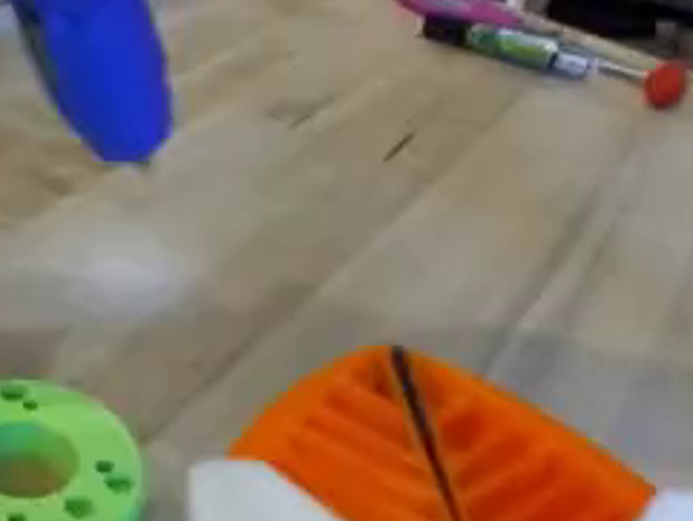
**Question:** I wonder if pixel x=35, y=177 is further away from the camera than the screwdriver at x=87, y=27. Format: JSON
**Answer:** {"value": true}

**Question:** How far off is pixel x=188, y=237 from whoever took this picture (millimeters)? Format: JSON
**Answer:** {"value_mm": 532}

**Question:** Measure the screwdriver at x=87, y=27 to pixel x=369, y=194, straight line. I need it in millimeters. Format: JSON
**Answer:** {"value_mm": 356}

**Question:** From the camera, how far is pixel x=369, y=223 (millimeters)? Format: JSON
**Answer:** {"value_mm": 592}

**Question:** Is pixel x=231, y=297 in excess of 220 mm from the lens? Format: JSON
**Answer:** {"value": true}

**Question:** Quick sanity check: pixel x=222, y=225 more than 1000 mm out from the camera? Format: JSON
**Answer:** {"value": false}

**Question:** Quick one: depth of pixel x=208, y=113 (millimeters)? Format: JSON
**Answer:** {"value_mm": 656}

